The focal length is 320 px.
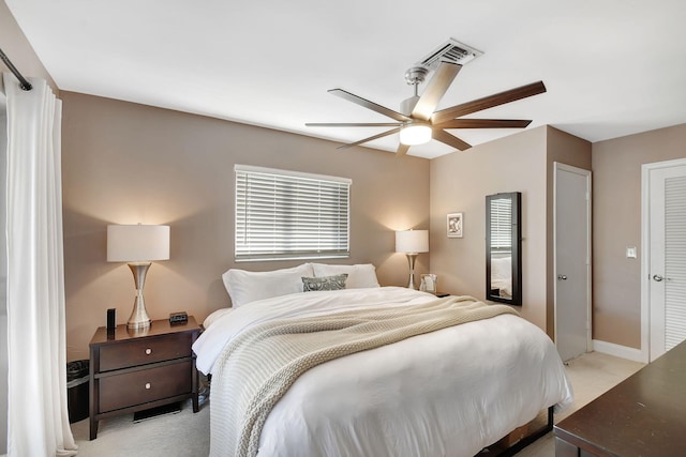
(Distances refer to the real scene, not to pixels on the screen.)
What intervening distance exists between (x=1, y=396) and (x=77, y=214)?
4.43 feet

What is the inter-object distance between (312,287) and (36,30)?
262 cm

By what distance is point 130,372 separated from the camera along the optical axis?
91.2 inches

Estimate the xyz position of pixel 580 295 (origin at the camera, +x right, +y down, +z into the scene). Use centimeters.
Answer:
(283, 80, 379)

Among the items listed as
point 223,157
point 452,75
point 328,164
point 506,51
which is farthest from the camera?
point 328,164

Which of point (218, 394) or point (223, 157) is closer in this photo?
point (218, 394)

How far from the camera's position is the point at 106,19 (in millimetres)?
1786

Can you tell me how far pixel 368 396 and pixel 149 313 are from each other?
232cm

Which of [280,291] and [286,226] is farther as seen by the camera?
[286,226]

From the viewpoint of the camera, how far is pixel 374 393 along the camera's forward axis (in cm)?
143

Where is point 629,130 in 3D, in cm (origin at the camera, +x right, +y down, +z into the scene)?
(318, -109, 352)

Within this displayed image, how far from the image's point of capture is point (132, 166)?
2.82 m

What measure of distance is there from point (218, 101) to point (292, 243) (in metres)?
1.62

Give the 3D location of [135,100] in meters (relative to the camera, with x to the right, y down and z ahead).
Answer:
(-1.82, -1.13, 2.79)

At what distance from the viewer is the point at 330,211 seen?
12.8 ft

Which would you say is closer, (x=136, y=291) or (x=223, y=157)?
(x=136, y=291)

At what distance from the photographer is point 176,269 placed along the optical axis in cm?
296

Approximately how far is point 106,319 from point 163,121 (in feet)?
5.95

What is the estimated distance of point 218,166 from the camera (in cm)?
321

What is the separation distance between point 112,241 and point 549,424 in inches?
136

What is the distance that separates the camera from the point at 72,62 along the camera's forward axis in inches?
87.0

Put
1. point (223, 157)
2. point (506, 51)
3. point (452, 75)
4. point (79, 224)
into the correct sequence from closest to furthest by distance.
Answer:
point (452, 75) < point (506, 51) < point (79, 224) < point (223, 157)

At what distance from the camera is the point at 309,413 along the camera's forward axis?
4.22 feet
